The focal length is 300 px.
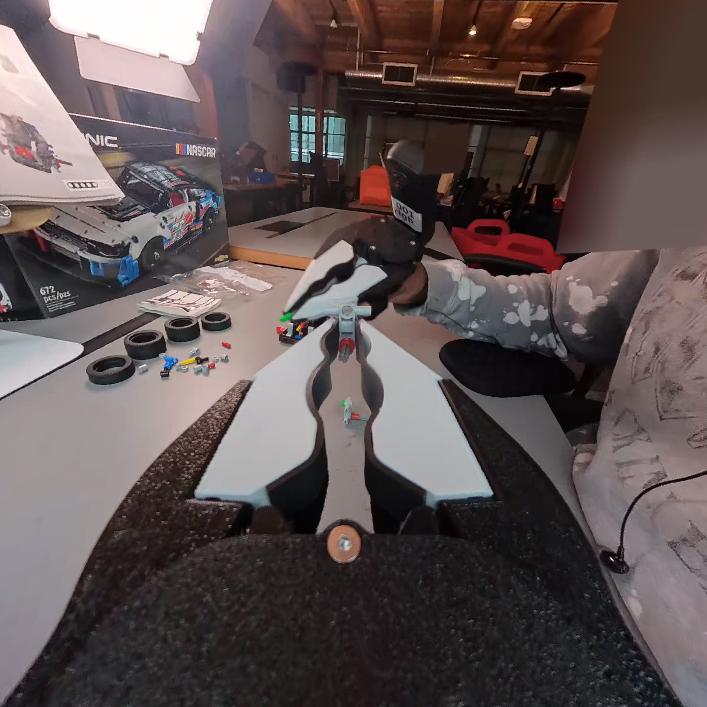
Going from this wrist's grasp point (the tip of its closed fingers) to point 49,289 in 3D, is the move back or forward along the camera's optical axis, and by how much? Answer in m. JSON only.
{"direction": "forward", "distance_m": 0.282}

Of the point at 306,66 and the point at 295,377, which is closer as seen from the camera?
the point at 295,377

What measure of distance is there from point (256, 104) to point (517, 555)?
5746 millimetres

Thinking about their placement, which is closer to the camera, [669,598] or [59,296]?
[669,598]

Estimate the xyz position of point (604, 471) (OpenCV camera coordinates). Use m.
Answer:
(0.199, 0.093, 0.235)

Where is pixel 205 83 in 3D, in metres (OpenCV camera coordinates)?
(-0.295, -0.539, 0.591)

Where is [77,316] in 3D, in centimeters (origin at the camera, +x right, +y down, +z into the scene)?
(-42.6, -5.7, 45.8)

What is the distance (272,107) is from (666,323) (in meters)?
5.842

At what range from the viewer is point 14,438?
262mm

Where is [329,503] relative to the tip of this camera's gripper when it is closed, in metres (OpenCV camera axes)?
(-0.019, 0.135, 0.085)

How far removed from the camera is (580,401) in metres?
0.426

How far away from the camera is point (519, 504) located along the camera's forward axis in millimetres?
62

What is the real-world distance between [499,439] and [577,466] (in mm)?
261

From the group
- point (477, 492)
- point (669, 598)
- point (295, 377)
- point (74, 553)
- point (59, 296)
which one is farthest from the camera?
point (59, 296)

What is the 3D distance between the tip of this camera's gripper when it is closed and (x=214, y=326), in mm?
367

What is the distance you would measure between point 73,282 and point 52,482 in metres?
0.367

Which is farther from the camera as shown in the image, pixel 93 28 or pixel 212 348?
pixel 93 28

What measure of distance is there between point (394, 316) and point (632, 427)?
385mm

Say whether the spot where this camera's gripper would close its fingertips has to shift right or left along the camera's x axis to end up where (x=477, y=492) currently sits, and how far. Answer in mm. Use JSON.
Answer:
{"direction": "right", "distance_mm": 27}

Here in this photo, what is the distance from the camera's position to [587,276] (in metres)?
0.353

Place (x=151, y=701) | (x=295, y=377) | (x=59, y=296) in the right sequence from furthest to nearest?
(x=59, y=296) → (x=295, y=377) → (x=151, y=701)

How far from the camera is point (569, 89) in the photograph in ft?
14.412

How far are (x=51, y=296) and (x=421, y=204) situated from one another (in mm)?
537

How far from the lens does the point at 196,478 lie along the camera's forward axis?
6.6cm

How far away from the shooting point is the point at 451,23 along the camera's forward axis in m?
4.338

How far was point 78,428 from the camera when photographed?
277 millimetres

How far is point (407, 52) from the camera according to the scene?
16.249 feet
